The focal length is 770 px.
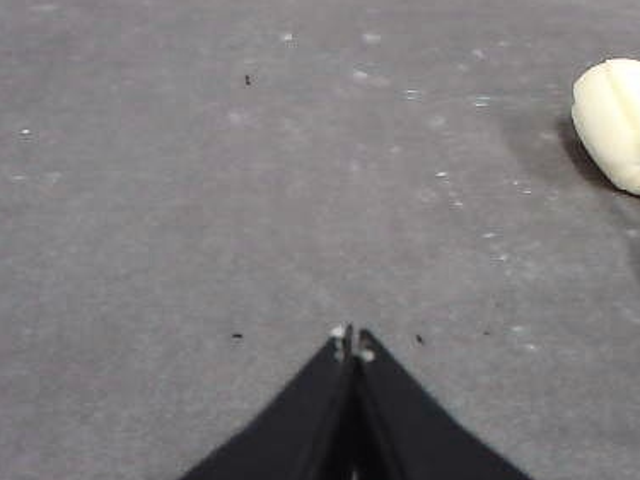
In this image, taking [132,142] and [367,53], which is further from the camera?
[367,53]

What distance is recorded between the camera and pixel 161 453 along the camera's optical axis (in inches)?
10.28

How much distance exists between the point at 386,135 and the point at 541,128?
0.097 meters

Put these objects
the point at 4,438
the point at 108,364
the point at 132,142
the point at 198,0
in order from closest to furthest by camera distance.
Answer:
1. the point at 4,438
2. the point at 108,364
3. the point at 132,142
4. the point at 198,0

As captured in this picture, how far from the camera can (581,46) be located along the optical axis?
1.872ft

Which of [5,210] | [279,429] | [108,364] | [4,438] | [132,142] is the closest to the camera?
[279,429]

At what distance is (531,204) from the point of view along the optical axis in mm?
393

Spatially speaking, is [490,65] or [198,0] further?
[198,0]

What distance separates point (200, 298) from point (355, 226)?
0.283ft

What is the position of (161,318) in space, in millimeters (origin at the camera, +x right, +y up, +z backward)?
(-63, -31, -313)

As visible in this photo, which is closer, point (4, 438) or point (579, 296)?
point (4, 438)

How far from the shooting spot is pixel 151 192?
38.8 centimetres

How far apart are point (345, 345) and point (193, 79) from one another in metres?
0.399

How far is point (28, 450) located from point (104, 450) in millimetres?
24

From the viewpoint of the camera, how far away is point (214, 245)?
1.161 ft

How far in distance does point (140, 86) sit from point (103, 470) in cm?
28.9

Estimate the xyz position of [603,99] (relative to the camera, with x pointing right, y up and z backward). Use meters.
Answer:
(0.150, 0.074, -0.401)

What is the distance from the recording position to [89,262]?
0.342 meters

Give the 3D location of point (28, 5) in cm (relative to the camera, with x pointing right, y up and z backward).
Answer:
(-22.0, 17.7, -59.0)

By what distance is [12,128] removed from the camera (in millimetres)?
436

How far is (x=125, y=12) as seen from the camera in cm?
58.8

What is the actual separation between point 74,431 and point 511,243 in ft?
0.678

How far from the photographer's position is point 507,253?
35.7cm
